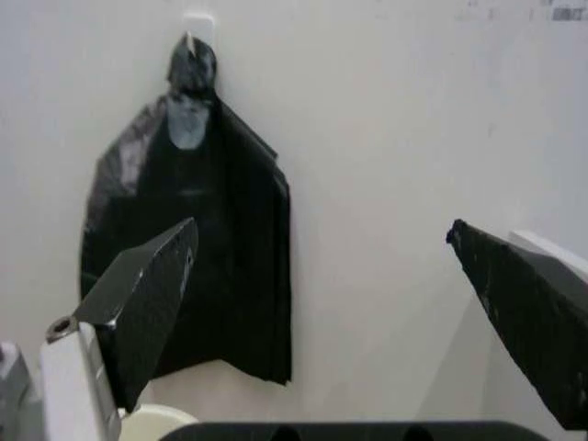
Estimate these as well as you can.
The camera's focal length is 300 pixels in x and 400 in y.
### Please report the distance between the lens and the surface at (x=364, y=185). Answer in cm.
47.9 cm

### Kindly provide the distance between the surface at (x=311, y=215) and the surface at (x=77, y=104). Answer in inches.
16.3 in

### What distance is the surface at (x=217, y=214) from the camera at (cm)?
47.0 cm

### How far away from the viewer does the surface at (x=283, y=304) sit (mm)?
478 mm

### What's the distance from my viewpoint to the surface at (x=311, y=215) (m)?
0.496 m

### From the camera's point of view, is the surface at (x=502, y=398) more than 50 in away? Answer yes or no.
no

